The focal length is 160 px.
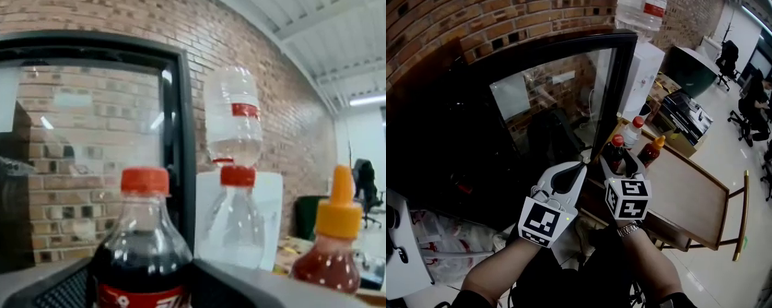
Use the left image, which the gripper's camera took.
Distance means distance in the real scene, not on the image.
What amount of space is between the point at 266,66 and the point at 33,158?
6.366ft

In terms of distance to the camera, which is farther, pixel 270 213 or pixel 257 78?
pixel 257 78

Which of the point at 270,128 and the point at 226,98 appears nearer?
the point at 226,98

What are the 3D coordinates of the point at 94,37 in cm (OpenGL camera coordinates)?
(-12.9, 18.0, -19.4)

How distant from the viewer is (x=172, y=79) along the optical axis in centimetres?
26.1

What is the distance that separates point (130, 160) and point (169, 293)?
19.9cm

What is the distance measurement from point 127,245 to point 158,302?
33 millimetres

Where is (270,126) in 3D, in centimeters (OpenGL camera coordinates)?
(65.9, 23.2, -143.8)

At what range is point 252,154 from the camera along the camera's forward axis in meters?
0.710

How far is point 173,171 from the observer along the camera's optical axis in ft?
0.785

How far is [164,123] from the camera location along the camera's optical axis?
257 millimetres

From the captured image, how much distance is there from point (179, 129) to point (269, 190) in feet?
1.756

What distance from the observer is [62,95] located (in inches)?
7.37

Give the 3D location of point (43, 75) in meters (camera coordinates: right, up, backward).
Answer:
(-0.207, 0.129, -0.170)

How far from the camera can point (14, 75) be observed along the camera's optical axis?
0.477 ft

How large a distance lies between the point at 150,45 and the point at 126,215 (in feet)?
0.872

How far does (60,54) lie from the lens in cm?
17.8

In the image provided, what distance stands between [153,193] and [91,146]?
6.91 inches

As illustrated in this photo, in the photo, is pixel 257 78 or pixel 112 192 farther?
pixel 257 78

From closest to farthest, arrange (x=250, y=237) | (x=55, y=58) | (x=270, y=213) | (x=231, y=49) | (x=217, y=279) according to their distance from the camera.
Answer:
(x=217, y=279) → (x=250, y=237) → (x=55, y=58) → (x=270, y=213) → (x=231, y=49)

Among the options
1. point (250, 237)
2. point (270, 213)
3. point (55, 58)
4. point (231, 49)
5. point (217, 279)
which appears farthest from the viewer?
point (231, 49)

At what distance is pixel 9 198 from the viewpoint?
12.7 cm

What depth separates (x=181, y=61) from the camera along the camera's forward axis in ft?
0.865
